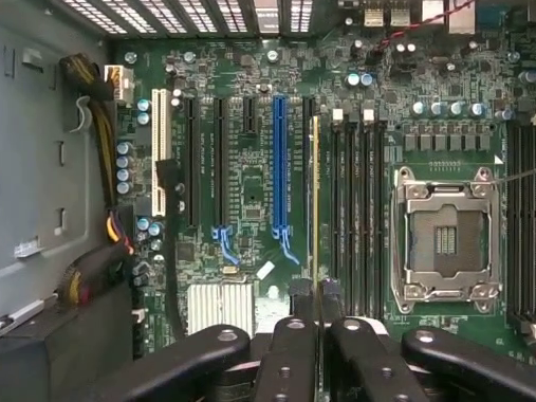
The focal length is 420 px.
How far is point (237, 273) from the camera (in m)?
0.294
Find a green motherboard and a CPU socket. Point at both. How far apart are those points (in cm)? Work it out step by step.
Green motherboard: at (291, 136), depth ≈ 29.4 cm
CPU socket: at (443, 224), depth ≈ 29.1 cm
Gap across the image ≈ 12.3 cm
Depth gap = 29.4 − 29.1 = 0.3 cm
Total distance = √(gap across the image² + depth gap²) = √(12.3² + 0.3²) = 12.3 cm
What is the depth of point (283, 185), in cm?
28.3
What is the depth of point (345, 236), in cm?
29.1
